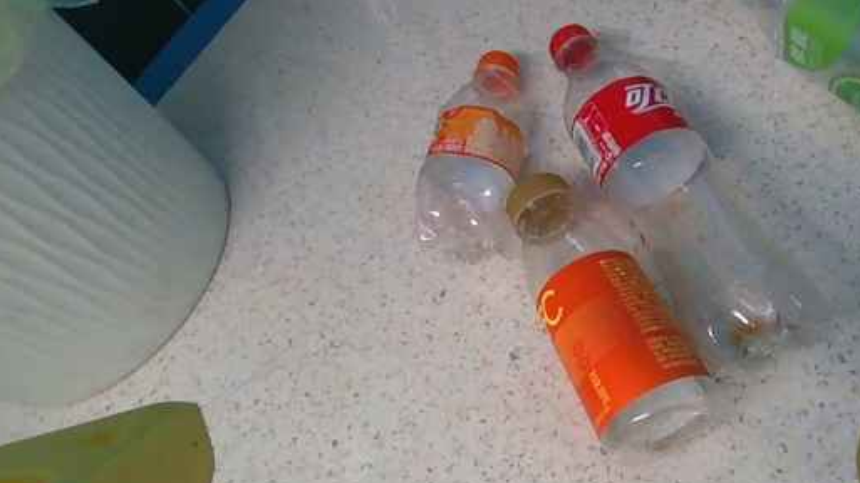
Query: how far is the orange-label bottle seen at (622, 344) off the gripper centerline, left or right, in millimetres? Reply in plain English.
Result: The arm's lateral step to align the jaws with the orange-label bottle seen at (622, 344) is 42 millimetres to the right.
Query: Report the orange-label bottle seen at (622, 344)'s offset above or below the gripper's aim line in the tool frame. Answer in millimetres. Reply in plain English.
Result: The gripper's vertical error to the orange-label bottle seen at (622, 344), expressed in its own frame, is 116 millimetres down.
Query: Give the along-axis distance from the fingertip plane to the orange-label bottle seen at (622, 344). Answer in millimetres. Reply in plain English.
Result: Moving straight along its axis, the tool tip reaches the level of the orange-label bottle seen at (622, 344) after 161 millimetres.
